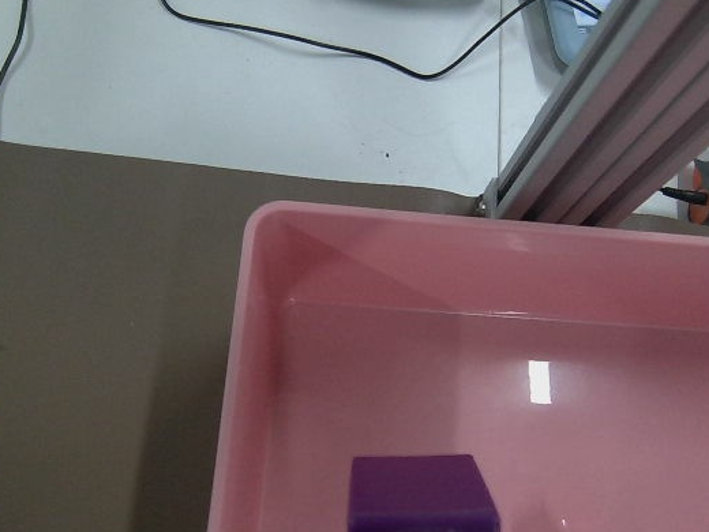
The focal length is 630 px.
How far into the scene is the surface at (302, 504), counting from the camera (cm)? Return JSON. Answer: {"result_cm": 30.4}
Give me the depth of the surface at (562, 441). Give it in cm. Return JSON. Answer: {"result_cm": 32.5}
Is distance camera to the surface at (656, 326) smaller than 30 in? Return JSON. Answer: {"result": true}
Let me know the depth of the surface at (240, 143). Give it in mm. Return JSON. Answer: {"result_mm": 498}
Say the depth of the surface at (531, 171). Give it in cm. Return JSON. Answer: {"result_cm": 29.0}
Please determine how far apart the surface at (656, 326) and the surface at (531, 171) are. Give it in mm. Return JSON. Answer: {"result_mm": 134}
